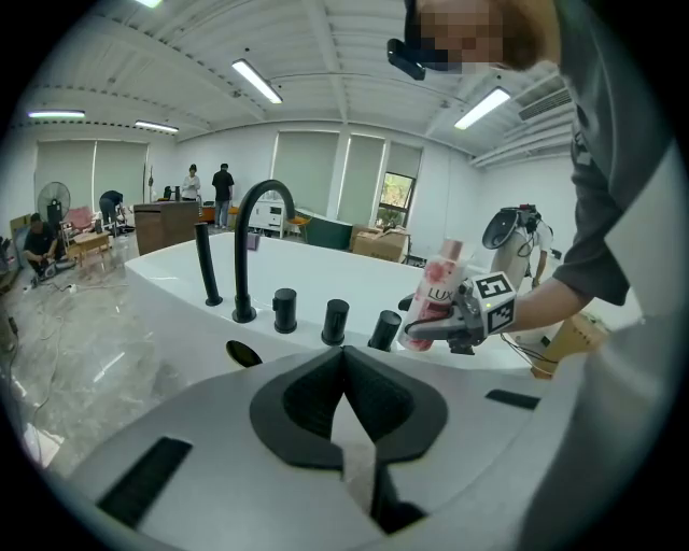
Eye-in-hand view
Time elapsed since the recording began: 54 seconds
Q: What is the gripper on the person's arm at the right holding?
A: A pink LUX bottle
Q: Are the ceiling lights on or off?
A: The ceiling lights are on.
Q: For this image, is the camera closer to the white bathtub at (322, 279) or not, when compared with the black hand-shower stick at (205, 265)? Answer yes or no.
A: No.
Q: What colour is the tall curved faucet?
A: The tall curved faucet is black.
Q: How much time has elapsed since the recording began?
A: 54 seconds
